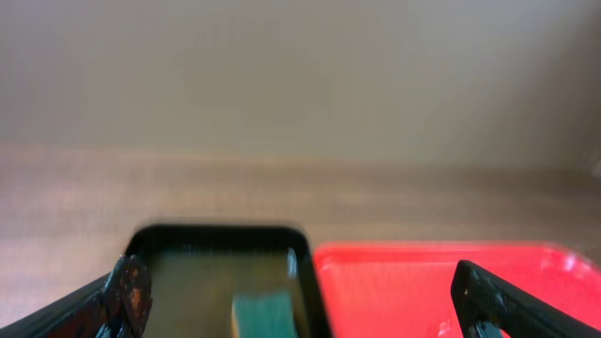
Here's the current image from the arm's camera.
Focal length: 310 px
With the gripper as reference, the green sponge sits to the left.
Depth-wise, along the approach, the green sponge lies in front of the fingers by eleven centimetres.
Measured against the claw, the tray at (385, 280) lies right.
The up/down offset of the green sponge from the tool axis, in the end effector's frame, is sixteen centimetres down.
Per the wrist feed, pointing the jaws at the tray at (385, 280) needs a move down.
